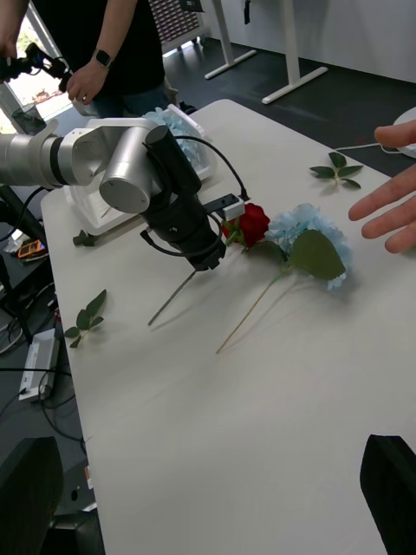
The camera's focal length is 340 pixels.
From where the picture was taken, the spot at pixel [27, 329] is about 1.72 metres away.
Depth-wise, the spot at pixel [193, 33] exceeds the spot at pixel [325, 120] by 1.85 metres.
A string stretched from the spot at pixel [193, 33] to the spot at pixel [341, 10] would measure 2.36 metres.
